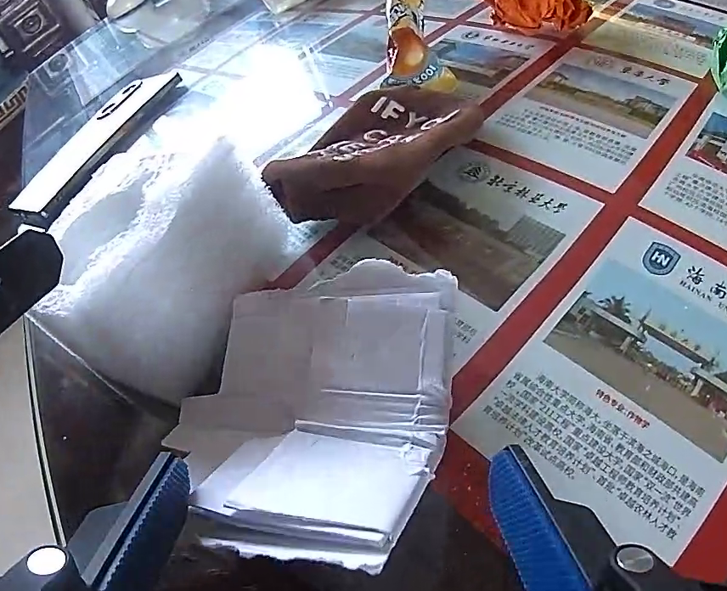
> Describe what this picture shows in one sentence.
A gripper with blue-lined fingers is over a glossy table covered with printed pictures and Chinese text, where folded white paper or card, a white foam-like piece and some crumpled wrappers are lying.
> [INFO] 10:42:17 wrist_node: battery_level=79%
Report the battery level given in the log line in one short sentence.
The battery level is 79%.
> For this image, is the camera closer to the brown wrapper at column 381, row 145 or not, when compared with the point at column 198, row 492? Answer in JSON.
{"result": false}
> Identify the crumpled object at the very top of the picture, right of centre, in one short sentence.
It is a crumpled orange piece of thin material.
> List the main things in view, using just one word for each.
Paper, foam, wrappers, prints, gripper
